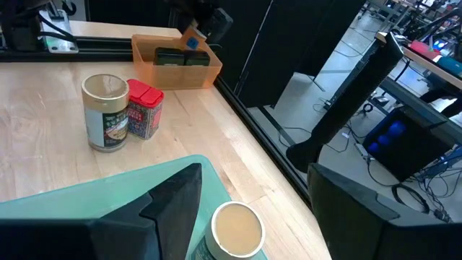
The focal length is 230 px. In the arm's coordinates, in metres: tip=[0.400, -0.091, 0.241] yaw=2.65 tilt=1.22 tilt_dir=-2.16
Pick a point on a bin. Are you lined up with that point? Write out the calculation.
Bin: at (177, 54)
Going straight down, the gripper lands: below the picture
Offset right in the picture ≈ -0.094 m
Offset up in the picture ≈ 0.400 m
Picture right, in the arm's axes = (cos(yaw), sin(yaw)) = (cos(2.65), sin(2.65)) = (-0.882, 0.472)
Picture up, in the arm's axes = (-sin(yaw), cos(yaw)) = (-0.472, -0.882)
Move = offset right * picture right + offset up * picture up = -0.094 * (-0.882, 0.472) + 0.400 * (-0.472, -0.882) = (-0.106, -0.397) m
Goal = tip + move = (0.400, -0.091) + (-0.106, -0.397) = (0.294, -0.488) m
Distance to move = sqrt((-0.106)^2 + (-0.397)^2) = 0.411 m
Lined up (within 0.02 m)? 0.411 >= 0.02, so no
